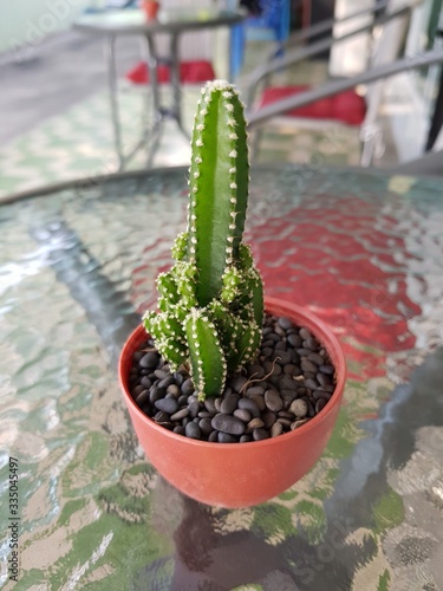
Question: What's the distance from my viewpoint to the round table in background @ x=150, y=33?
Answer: About 332.8 cm.

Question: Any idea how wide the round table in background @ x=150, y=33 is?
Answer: About 69.1 cm.

